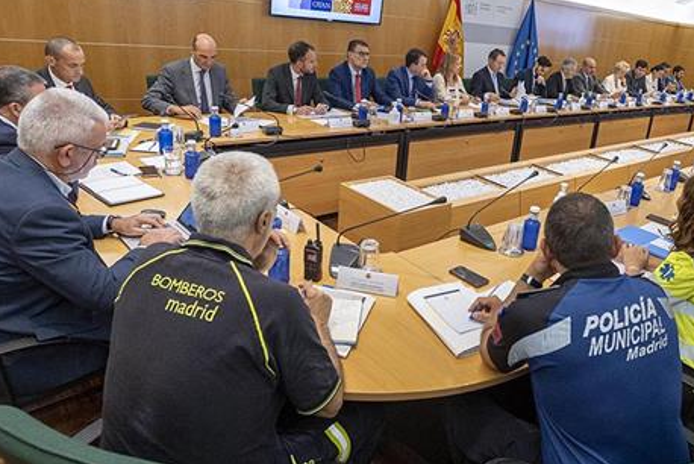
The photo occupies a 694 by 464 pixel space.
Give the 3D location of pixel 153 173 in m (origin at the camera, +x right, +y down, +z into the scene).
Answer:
(-0.95, -0.29, 2.80)

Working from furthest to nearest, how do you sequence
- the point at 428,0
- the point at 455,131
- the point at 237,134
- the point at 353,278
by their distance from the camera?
the point at 428,0
the point at 455,131
the point at 237,134
the point at 353,278

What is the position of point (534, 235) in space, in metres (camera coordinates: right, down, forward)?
(0.82, 0.02, 2.21)

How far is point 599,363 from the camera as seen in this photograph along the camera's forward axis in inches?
46.1

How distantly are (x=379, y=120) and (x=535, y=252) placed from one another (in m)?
2.44

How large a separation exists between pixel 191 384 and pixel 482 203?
2152 millimetres

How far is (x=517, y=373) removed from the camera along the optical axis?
1463mm

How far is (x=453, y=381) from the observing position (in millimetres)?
1424

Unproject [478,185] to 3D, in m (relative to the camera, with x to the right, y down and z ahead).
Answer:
(0.81, -0.28, 3.13)

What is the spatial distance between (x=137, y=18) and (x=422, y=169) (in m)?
3.08

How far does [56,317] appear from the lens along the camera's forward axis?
5.70 ft

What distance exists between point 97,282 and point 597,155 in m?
3.67

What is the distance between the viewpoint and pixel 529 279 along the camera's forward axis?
1634mm

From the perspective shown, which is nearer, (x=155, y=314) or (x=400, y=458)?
(x=155, y=314)

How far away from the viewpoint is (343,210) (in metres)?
2.95

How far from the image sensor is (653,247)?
228 centimetres

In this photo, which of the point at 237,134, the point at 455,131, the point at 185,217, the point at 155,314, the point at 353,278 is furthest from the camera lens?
the point at 455,131

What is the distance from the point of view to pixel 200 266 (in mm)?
1124

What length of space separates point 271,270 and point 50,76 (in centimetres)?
260

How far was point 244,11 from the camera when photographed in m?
5.85

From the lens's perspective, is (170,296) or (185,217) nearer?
(170,296)

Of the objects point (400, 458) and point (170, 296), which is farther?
point (400, 458)

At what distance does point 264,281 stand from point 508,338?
2.12 ft
